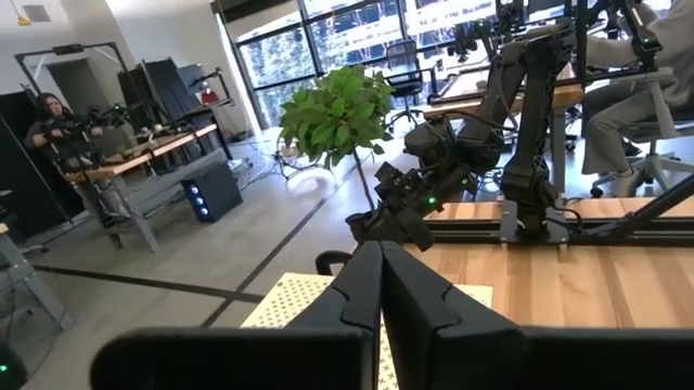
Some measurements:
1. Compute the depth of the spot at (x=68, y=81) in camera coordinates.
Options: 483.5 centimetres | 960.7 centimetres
483.5 centimetres
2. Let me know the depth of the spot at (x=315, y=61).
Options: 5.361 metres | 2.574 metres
5.361 metres
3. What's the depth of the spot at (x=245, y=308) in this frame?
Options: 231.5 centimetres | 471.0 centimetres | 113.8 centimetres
231.5 centimetres
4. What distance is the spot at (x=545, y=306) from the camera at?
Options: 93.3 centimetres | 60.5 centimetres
60.5 centimetres
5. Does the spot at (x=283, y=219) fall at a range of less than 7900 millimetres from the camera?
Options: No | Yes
Yes
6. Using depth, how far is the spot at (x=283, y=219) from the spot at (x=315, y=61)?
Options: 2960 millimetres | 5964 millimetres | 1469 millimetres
2960 millimetres
